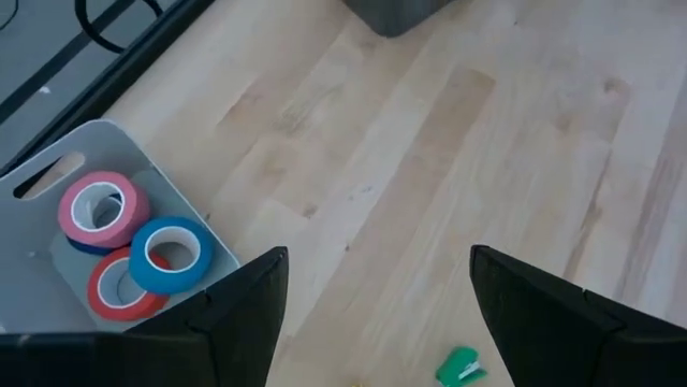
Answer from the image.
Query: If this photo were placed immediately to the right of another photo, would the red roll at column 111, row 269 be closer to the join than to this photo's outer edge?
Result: yes
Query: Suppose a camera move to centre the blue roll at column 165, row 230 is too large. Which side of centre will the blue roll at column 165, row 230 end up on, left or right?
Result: right
